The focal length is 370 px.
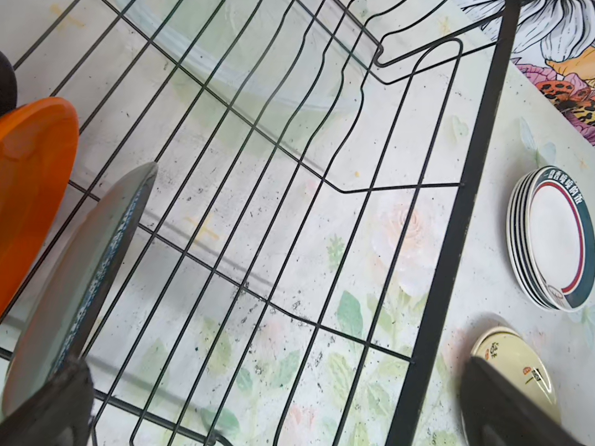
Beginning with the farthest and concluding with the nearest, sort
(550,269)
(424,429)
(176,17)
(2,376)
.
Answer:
(550,269), (424,429), (176,17), (2,376)

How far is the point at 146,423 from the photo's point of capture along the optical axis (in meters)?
0.284

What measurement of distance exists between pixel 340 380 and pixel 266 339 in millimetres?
92

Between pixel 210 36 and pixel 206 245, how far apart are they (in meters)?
0.168

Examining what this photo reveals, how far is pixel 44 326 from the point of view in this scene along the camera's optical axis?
0.445 feet

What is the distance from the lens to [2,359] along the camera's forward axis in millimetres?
242

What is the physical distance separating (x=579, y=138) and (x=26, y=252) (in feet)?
2.707

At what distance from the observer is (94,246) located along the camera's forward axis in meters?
0.143

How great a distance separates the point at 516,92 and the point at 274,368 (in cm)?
53.9

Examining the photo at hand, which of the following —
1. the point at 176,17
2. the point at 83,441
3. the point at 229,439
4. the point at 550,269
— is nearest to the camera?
the point at 83,441

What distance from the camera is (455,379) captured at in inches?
18.40

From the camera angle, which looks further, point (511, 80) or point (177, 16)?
point (511, 80)

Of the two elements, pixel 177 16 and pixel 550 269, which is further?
pixel 550 269

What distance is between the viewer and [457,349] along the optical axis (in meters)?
0.472

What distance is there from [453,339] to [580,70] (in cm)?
44.9

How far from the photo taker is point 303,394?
355mm

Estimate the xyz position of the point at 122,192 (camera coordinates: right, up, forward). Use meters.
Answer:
(-0.079, 0.013, 0.164)

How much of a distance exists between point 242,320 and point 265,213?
86mm

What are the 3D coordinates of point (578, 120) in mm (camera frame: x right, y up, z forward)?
(507, 177, 685)

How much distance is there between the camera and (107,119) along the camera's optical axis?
10.52 inches

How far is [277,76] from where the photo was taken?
1.109 feet

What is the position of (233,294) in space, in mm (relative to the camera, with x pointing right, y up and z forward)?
(-55, -54, 319)

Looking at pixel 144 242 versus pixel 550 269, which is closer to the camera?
pixel 144 242
